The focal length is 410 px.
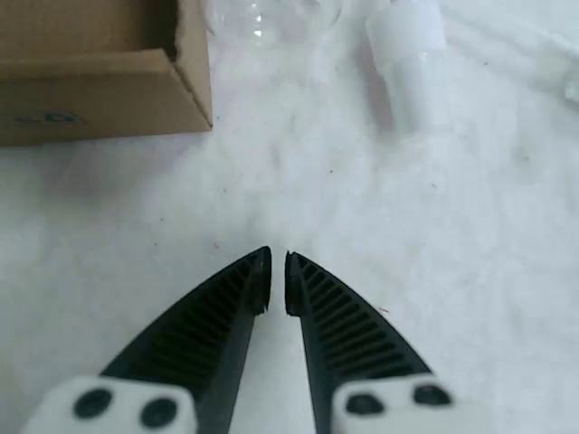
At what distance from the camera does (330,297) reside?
4.39 inches

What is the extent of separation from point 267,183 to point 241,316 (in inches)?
2.17

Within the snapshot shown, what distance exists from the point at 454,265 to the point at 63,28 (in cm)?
16.3

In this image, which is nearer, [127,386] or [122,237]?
[127,386]

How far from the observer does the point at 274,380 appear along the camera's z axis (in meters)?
0.14

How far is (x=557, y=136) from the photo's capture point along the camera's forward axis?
0.492ft

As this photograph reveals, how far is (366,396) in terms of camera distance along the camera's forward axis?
7.5cm

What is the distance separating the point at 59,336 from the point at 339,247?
4.01 inches

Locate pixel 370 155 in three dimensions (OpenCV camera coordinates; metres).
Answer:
(0.025, -0.022, 0.148)

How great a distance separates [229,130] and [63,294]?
81 mm

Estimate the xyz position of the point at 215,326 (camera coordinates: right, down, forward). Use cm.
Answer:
(-2.0, 2.6, 9.8)

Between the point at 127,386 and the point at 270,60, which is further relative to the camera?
the point at 270,60

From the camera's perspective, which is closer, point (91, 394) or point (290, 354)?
point (91, 394)

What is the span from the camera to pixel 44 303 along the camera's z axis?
0.14 meters

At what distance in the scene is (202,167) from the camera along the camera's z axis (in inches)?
5.72

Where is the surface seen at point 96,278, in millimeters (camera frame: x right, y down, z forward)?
(-71, 21, 142)

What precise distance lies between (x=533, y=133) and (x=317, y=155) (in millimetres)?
79

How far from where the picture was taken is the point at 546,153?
0.490 ft

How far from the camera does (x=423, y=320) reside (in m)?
0.14

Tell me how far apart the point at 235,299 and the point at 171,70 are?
0.06 meters

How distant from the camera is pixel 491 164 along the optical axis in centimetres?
14.9
